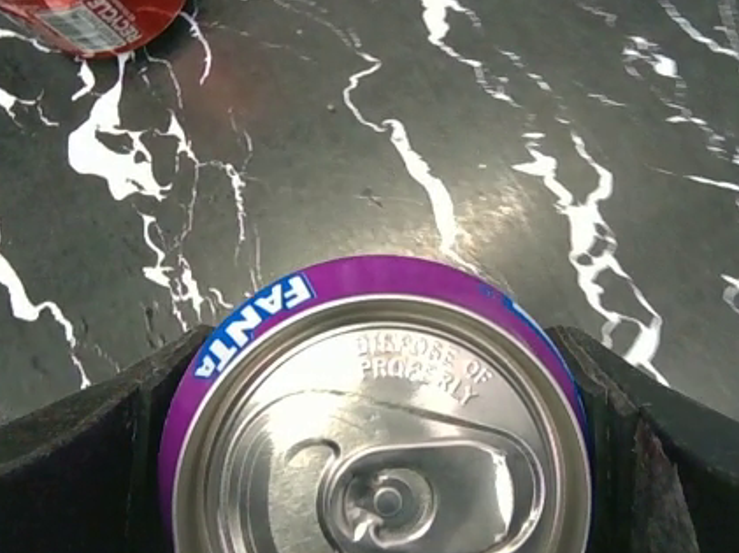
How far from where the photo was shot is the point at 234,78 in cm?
24.5

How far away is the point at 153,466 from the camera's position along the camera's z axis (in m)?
0.108

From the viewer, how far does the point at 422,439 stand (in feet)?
0.312

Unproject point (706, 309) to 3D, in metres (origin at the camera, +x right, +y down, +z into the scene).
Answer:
(0.116, 0.011, 0.228)

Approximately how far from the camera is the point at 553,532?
0.094 metres

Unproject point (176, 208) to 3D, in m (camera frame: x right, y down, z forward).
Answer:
(-0.066, -0.024, 0.244)

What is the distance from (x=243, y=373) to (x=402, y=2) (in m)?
0.183

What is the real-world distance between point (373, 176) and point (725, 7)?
13.9 centimetres

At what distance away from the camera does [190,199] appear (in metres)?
0.244

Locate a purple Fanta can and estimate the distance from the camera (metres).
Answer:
[378,494], 0.093 metres

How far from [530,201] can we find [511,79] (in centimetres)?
4.3

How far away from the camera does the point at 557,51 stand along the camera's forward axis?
236mm

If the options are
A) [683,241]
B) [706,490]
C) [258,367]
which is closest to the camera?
[706,490]

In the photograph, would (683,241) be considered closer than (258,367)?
No

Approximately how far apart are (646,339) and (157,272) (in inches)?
6.67

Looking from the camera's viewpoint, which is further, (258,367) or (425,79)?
(425,79)

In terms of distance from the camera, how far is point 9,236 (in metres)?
0.248

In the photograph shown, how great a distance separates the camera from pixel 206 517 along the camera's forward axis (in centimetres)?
9.5

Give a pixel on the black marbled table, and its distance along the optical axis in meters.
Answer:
[441, 65], 0.239 meters
